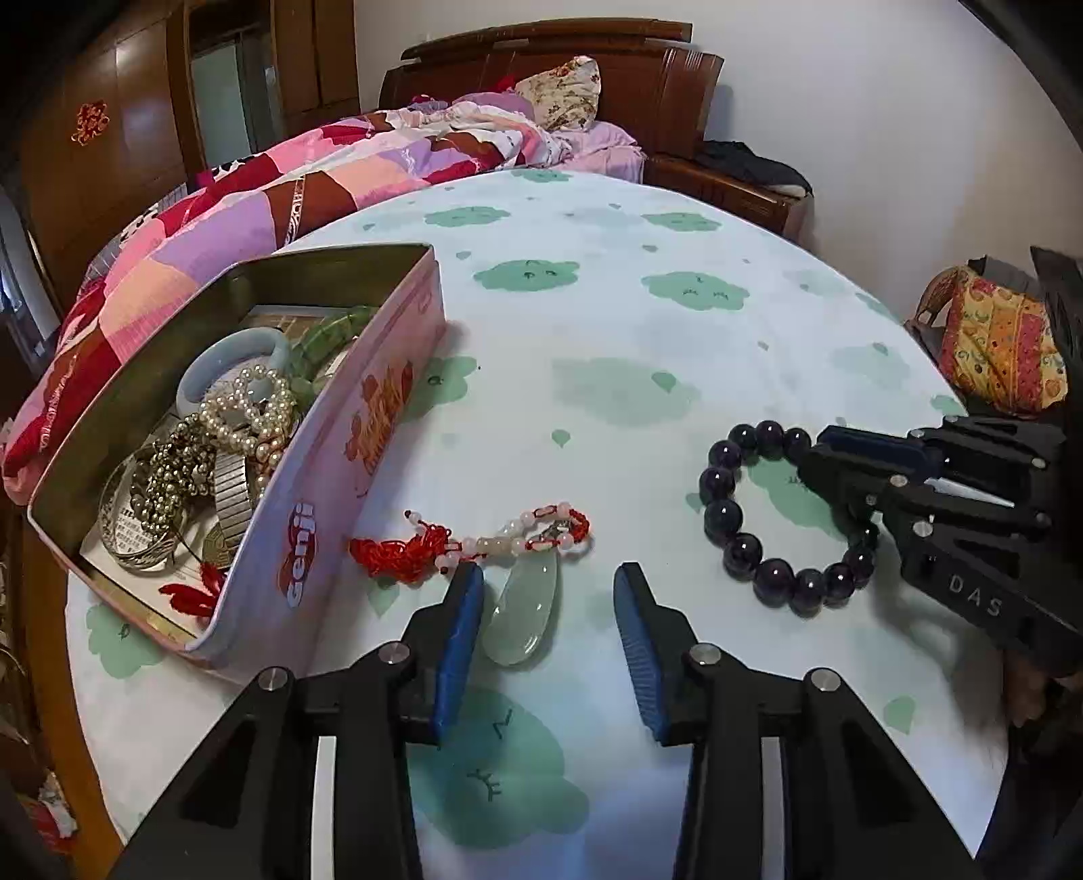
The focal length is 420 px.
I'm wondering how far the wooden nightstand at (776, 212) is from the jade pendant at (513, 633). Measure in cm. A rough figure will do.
139 centimeters

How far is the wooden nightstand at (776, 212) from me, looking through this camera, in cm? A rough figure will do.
96 centimeters

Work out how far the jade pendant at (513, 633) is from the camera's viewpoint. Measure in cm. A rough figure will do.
11 centimeters

